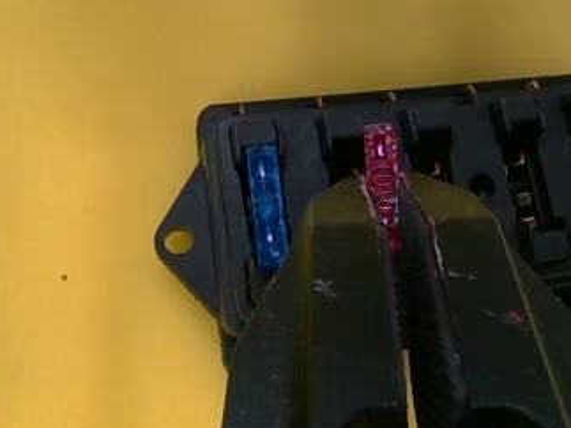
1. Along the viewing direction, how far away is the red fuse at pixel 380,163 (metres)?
0.096 metres, roughly.
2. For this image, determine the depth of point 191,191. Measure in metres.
About 0.125 metres from the camera.
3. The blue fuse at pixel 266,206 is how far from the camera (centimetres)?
11.6 centimetres.
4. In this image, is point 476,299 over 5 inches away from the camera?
no
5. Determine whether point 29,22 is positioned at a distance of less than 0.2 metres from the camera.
yes
